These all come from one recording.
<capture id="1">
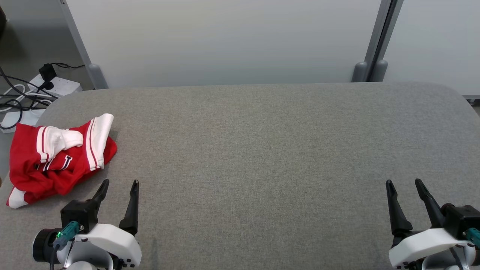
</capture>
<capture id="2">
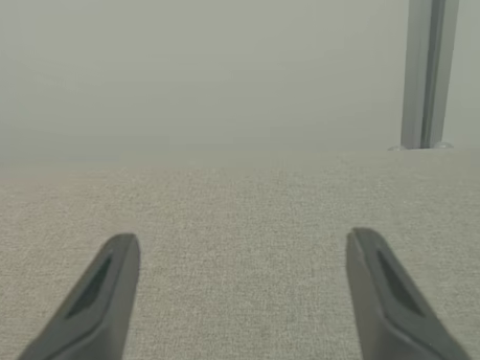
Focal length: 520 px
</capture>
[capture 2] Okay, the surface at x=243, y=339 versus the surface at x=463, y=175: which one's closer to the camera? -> The surface at x=243, y=339
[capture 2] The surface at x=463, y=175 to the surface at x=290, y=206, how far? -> 6.3 inches
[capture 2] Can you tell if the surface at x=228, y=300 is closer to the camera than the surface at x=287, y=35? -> Yes
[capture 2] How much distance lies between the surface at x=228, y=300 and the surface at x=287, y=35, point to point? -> 21.1 inches
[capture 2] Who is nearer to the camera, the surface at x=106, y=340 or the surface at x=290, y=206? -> The surface at x=106, y=340
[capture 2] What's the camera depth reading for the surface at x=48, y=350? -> 2.9 inches
